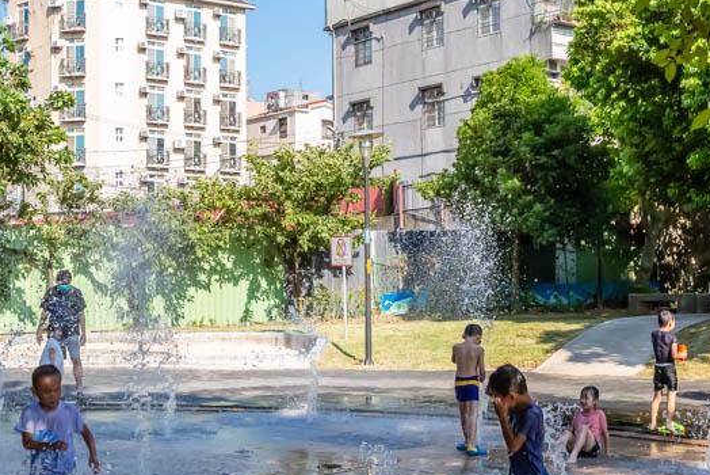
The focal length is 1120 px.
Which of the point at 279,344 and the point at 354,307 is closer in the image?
the point at 279,344

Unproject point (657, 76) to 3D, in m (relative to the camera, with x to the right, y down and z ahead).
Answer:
(7.18, -3.80, 26.62)

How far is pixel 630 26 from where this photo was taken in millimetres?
27730

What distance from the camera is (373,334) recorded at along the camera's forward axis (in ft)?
91.1

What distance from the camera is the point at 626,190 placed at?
103ft

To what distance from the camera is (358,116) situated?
1854 inches

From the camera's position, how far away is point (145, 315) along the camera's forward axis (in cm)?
3266

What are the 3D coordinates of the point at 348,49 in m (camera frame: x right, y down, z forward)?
(-0.26, -7.96, 47.60)

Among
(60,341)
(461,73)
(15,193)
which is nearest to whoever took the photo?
(60,341)

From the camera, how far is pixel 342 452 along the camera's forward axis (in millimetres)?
11359

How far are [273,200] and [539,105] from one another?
8.63 metres

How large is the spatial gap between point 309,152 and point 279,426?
21.8 meters

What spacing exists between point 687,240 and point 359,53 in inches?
658

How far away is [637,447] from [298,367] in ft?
41.4

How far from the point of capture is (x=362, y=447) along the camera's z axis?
462 inches

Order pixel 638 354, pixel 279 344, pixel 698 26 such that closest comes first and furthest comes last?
pixel 698 26 → pixel 638 354 → pixel 279 344

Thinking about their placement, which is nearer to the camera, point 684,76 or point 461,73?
point 684,76

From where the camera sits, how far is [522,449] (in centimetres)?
642

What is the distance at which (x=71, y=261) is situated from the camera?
102 ft

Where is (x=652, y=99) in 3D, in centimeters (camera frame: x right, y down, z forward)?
(701, -324, 2648)

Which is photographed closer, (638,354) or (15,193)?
(638,354)

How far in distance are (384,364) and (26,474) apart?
14.7 m

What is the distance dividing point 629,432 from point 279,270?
941 inches
